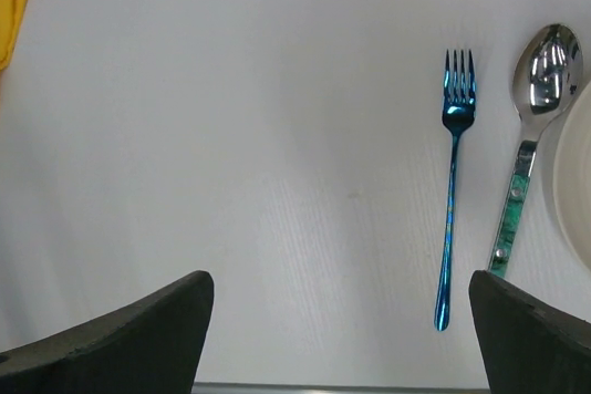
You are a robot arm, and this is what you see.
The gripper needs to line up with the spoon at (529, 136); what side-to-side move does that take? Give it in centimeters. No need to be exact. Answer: I'd say 13cm to the right.
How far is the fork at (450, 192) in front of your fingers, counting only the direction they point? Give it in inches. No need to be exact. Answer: 6in forward.
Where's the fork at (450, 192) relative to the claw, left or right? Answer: I'm going with right.
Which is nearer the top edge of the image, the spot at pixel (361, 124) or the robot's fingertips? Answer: The spot at pixel (361, 124) is nearer the top of the image than the robot's fingertips.
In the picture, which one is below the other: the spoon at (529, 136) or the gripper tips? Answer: The gripper tips appear below the spoon at (529, 136) in the picture.
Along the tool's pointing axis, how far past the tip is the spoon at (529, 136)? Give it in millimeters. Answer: About 157mm along the axis.
